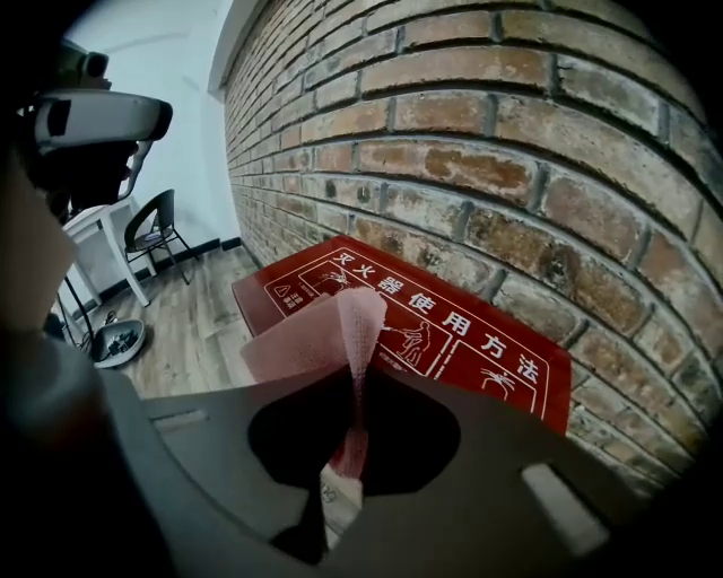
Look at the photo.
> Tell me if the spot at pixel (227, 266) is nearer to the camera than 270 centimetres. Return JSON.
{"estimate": true}
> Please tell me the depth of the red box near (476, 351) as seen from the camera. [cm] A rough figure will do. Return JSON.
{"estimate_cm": 12}
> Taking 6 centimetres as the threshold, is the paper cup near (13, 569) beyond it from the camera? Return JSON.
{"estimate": null}
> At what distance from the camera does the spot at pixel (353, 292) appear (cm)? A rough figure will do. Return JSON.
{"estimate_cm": 11}
